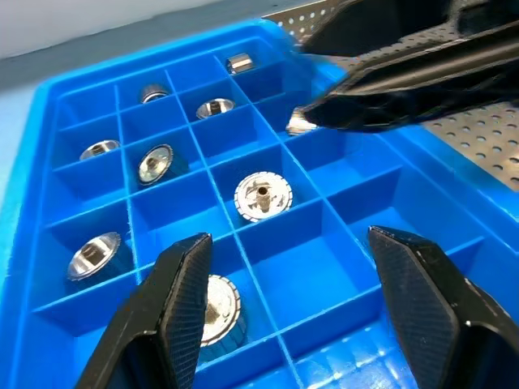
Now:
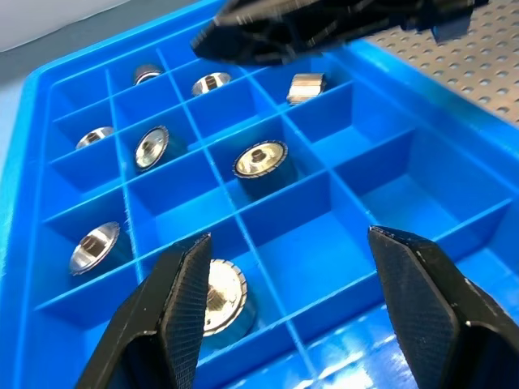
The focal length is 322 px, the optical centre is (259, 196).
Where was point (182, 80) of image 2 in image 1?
[187, 103]
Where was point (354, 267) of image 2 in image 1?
[341, 291]
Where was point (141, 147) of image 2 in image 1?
[145, 163]
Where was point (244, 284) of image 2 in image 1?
[238, 300]
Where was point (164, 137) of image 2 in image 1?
[168, 155]
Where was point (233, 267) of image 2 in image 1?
[228, 283]
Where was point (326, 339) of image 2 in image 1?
[312, 357]
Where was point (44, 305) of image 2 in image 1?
[42, 309]
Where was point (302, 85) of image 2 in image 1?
[300, 118]
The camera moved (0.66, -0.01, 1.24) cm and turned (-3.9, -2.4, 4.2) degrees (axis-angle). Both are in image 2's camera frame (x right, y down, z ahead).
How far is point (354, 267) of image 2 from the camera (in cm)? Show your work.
Match in image 1: (341, 291)
Lens distortion: small
With the camera's turn undone = (341, 291) rotated by (3.9, 2.4, -4.2) degrees = (360, 262)
Shift in x = 360 - 354 = 6 px, too small to triangulate
Depth by eye ≈ 16.3 cm
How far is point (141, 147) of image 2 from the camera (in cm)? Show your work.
Match in image 1: (145, 163)
Lens distortion: small
With the camera's turn undone = (145, 163) rotated by (3.9, 2.4, -4.2) degrees = (156, 149)
Shift in x = 156 - 141 = 15 px
Pixels from centre = 156 - 259 = -103 px
Depth = (focal length * move right - pixels from centre * move ahead) / shift = (322 * 0.66 - (-103) * 1.24) / 15 = (212.52 - (-127.72)) / 15 = 340.24 / 15 = 22.7 cm
